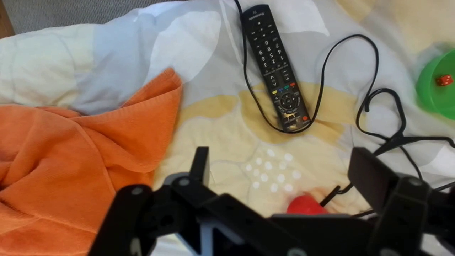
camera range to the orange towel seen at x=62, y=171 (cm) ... 37.5
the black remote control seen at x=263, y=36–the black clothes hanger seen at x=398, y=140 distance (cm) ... 30.2
